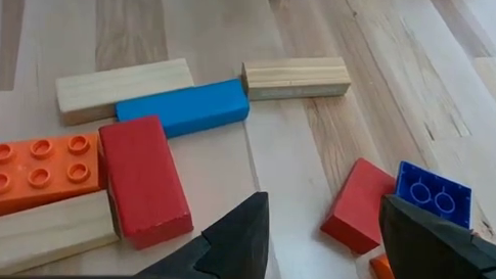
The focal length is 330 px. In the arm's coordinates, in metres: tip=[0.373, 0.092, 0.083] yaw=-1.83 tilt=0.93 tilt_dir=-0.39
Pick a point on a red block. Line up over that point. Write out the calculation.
Red block: pixel (357, 219)
Where the gripper would land: (286, 267)
Gap right in the image ≈ 0.035 m
Gap up in the image ≈ 0.022 m
Image right, in the arm's axes = (cos(yaw), sin(yaw)) = (cos(-1.83), sin(-1.83)) = (-0.256, -0.967)
Image up, in the arm's axes = (-sin(yaw), cos(yaw)) = (0.967, -0.256)
Move = gap right * image right + gap up * image up = 0.035 * (-0.256, -0.967) + 0.022 * (0.967, -0.256) = (0.012, -0.039) m
New position = tip + move = (0.373, 0.092) + (0.012, -0.039) = (0.385, 0.053) m
Distance to move = sqrt(0.012^2 + (-0.039)^2) = 0.041 m
Lined up before the move (within 0.02 m)? 0.041 >= 0.02, so no
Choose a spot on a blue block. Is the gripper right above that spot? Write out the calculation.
Blue block: pixel (434, 198)
Where the gripper would land: (286, 267)
Gap right in the image ≈ 0.087 m
Gap up in the image ≈ 0.040 m
Image right, in the arm's axes = (cos(yaw), sin(yaw)) = (cos(-1.83), sin(-1.83)) = (-0.256, -0.967)
Image up, in the arm's axes = (-sin(yaw), cos(yaw)) = (0.967, -0.256)
Move = gap right * image right + gap up * image up = 0.087 * (-0.256, -0.967) + 0.040 * (0.967, -0.256) = (0.016, -0.094) m
New position = tip + move = (0.373, 0.092) + (0.016, -0.094) = (0.389, -0.002) m
Distance to move = sqrt(0.016^2 + (-0.094)^2) = 0.095 m
Lined up (within 0.02 m)? 0.095 >= 0.02, so no
